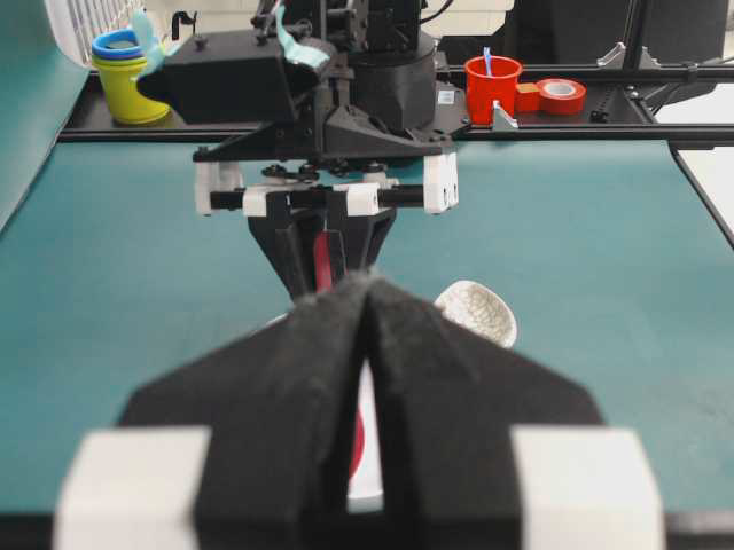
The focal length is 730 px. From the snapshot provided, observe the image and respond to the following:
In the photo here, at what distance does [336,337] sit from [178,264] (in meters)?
0.56

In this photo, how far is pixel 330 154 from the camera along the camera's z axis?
37.5 cm

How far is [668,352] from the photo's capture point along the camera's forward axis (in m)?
0.53

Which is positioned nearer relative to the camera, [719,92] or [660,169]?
[660,169]

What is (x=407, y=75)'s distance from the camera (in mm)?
724

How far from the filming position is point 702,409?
19.00 inches

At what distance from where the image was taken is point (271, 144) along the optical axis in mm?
367

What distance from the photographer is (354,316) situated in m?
0.09

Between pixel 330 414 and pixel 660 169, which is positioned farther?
pixel 660 169

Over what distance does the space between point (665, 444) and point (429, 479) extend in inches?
18.03

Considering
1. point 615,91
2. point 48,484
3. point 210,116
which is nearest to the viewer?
point 210,116

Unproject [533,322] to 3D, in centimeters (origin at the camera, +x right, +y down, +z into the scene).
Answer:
(13.6, 4.0, 55.3)

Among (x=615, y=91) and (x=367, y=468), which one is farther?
(x=615, y=91)

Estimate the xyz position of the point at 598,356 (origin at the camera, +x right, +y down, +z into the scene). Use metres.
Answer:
(0.175, 0.062, 0.523)

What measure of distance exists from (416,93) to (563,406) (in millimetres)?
708

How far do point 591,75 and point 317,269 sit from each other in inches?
25.94

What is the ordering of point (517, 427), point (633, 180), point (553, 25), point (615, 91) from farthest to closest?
point (553, 25)
point (615, 91)
point (633, 180)
point (517, 427)

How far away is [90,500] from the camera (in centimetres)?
5.5

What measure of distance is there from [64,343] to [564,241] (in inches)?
16.45

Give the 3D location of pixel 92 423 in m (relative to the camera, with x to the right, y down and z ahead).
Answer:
(-0.173, 0.102, 0.481)

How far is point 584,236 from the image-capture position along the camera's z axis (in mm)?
641

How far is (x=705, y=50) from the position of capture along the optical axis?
1.43 m

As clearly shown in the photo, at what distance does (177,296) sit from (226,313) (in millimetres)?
47
